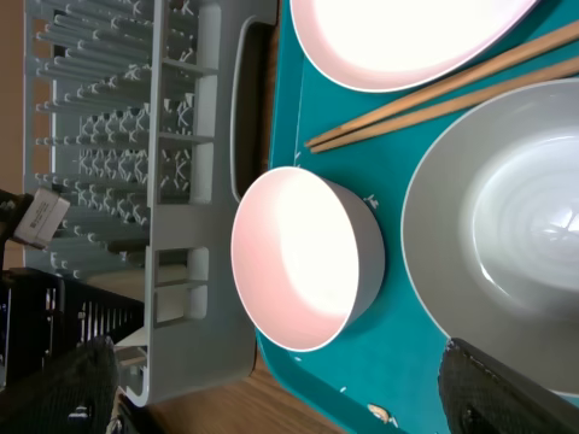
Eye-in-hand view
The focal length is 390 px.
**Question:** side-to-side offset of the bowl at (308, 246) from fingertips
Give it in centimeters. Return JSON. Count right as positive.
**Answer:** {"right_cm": 2.3}

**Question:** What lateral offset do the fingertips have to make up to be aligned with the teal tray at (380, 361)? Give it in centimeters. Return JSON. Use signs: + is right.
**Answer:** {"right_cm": 6.9}

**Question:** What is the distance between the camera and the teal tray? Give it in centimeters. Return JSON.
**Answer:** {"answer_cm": 26.1}

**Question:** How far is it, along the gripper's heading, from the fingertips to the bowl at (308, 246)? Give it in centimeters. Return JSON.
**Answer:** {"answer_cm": 19.1}

